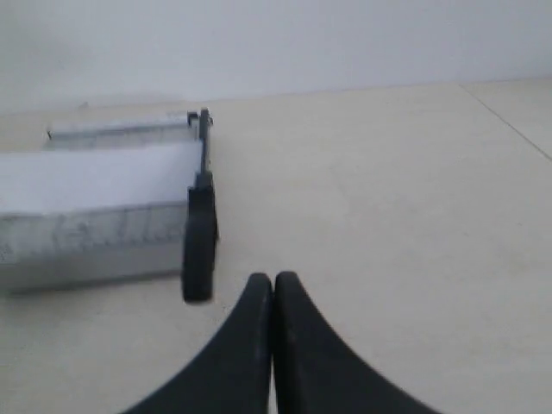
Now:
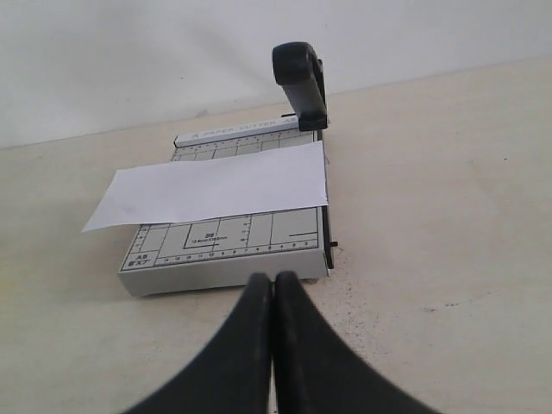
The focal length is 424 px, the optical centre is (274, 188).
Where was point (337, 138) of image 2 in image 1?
[221, 138]
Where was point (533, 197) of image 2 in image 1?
[378, 198]
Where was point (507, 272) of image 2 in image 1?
[353, 258]
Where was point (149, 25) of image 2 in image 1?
[24, 7]
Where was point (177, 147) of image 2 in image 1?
[51, 138]
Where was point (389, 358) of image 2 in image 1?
hidden
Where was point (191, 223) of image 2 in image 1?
[61, 214]
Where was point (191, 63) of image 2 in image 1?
[71, 52]
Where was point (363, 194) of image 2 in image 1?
[240, 192]
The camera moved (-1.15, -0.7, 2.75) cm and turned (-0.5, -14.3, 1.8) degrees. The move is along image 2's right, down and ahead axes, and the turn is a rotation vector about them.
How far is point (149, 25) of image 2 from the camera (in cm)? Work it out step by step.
In image 1: (24, 7)
Lens distortion: small
Corrected for the turn = (24, 7) rotated by (0.5, 14.3, -1.8) degrees = (145, 27)
Parallax in x = 145 - 149 = -4 px, too small to triangulate
Depth ~ 61.3 cm
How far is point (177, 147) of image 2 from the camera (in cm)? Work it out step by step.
In image 1: (51, 138)
Lens distortion: small
Corrected for the turn = (51, 138) rotated by (0.5, 14.3, -1.8) degrees = (171, 144)
Parallax in x = 171 - 177 = -6 px, too small to triangulate
Depth ~ 53.0 cm
